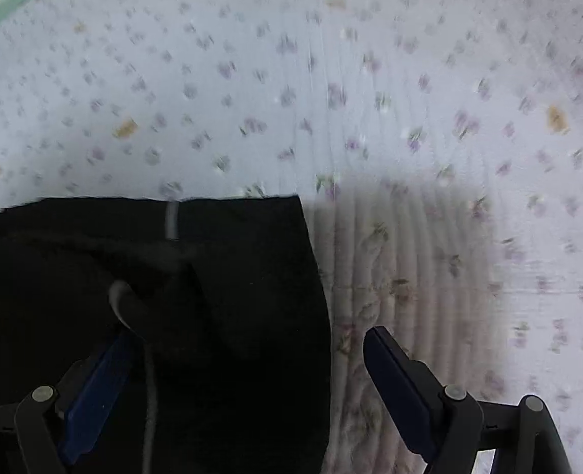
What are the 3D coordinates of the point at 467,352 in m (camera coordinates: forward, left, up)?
(0.144, -0.099, -0.062)

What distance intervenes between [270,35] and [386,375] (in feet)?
0.87

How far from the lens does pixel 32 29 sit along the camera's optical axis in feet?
1.09

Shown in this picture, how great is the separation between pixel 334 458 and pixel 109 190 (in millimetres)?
246

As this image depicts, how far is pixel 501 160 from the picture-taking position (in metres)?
0.18

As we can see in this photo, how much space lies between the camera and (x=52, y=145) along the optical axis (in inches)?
9.89

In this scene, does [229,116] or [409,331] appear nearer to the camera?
[409,331]

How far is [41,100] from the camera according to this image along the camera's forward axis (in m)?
0.28

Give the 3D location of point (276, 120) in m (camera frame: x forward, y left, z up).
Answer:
(0.210, 0.009, 0.082)

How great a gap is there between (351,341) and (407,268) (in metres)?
0.05

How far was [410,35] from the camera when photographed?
21.4 centimetres

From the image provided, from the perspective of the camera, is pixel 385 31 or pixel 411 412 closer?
pixel 411 412

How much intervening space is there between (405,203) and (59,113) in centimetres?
36.0

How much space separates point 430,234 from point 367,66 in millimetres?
138

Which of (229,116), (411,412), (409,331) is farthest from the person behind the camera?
(229,116)

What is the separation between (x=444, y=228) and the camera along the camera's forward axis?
168 mm

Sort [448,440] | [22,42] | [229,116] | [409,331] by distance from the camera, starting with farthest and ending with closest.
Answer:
[22,42]
[229,116]
[409,331]
[448,440]

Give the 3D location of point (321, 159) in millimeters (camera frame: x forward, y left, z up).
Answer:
(197, -20, 50)

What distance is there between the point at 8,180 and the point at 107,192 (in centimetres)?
19.8

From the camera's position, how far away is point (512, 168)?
17.3 cm

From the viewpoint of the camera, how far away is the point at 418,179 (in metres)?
0.18

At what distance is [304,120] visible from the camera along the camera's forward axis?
20.7cm

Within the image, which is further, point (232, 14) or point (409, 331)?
point (232, 14)
